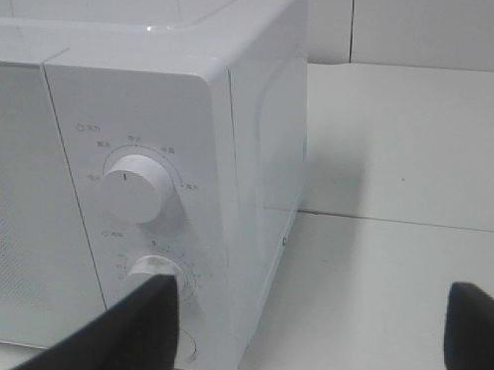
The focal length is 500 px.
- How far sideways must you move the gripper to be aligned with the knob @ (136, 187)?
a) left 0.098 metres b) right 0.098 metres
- a)
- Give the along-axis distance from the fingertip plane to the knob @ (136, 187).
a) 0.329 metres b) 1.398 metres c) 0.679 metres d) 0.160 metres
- d)
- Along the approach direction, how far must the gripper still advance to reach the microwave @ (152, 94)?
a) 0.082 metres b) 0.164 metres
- b)
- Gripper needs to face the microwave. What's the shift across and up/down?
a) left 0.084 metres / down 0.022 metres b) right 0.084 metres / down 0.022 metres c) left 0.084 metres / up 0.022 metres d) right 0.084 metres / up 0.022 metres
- c)
